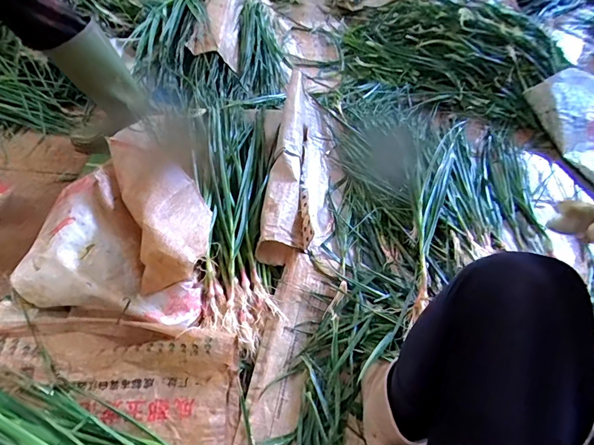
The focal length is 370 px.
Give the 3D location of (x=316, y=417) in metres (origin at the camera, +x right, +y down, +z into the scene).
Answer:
(0.033, 0.331, 0.626)

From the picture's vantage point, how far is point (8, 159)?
99.5 cm

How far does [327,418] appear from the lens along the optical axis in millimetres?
631

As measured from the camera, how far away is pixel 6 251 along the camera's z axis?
79.4cm

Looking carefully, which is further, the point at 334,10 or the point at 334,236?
the point at 334,10

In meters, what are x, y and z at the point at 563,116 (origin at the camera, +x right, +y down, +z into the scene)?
(0.878, -0.350, 1.218)

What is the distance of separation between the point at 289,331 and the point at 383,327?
0.584 ft

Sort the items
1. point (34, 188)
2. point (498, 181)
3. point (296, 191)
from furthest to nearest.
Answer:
point (498, 181), point (34, 188), point (296, 191)

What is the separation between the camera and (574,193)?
109.1cm

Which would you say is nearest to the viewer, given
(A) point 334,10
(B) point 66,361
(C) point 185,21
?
(B) point 66,361

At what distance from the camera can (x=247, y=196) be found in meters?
0.844

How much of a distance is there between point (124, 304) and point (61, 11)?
2.013 feet

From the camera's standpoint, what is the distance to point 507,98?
4.257 feet

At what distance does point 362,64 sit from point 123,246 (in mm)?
1056

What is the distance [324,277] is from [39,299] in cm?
52.9

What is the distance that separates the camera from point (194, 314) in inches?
26.81

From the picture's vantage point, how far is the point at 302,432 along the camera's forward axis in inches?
24.18

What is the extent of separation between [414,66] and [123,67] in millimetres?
940

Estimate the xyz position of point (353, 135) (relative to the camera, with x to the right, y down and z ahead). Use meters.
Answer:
(0.162, -0.247, 1.049)

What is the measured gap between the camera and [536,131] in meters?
1.218

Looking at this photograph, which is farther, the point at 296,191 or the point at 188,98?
the point at 188,98

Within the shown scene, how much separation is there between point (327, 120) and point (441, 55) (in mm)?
556

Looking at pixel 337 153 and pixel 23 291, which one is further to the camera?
pixel 337 153
